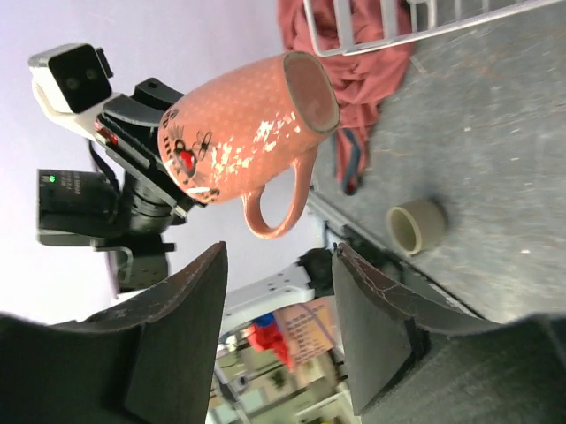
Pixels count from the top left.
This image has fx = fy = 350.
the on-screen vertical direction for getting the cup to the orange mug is up
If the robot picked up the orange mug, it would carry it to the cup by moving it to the right in the frame.
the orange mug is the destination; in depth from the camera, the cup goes closer
